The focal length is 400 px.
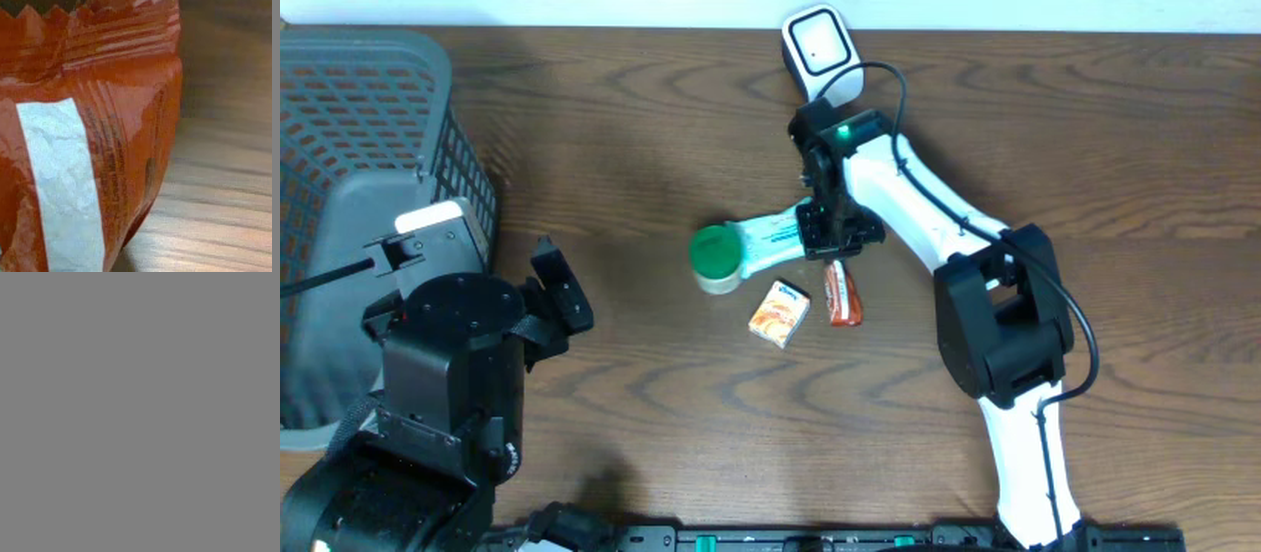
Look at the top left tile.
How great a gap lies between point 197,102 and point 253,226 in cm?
3.9

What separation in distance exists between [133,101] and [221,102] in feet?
0.075

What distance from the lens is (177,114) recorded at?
8.9cm

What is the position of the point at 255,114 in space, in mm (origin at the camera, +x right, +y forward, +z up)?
(25, 93, 4)

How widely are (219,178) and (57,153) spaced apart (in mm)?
45

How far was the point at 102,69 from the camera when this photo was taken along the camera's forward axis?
7.6 centimetres

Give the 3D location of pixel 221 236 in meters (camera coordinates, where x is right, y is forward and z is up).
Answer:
(0.022, 0.110, -0.026)

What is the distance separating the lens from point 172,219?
0.347ft

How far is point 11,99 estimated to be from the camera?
0.071 meters

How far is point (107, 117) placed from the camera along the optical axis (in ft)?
0.246

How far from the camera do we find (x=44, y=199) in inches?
2.79

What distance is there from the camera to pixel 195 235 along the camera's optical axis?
0.109 meters

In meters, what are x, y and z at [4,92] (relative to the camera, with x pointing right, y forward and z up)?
(-0.024, 0.071, 0.008)

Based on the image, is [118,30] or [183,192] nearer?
[118,30]

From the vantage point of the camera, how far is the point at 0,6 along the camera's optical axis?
7.7 centimetres

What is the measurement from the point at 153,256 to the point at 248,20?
0.064 meters

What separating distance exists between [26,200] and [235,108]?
0.160 ft

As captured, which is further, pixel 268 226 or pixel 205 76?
pixel 268 226

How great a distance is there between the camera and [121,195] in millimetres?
76

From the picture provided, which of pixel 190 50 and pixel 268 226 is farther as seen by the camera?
pixel 268 226
